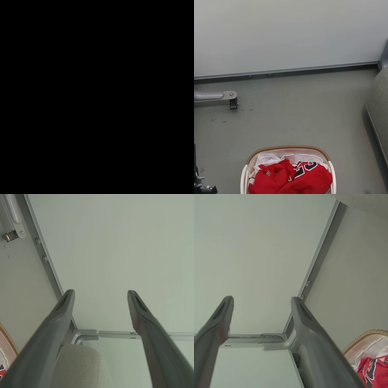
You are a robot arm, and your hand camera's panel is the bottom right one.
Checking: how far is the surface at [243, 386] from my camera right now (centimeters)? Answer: 64.1 centimeters
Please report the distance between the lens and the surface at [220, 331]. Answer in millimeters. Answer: 80 millimeters
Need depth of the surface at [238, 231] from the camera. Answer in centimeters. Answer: 55.8 centimeters
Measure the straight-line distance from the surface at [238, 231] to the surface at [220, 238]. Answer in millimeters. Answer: 81 millimeters
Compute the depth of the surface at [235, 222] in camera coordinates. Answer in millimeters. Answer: 538 millimeters
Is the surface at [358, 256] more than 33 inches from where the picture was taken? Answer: no
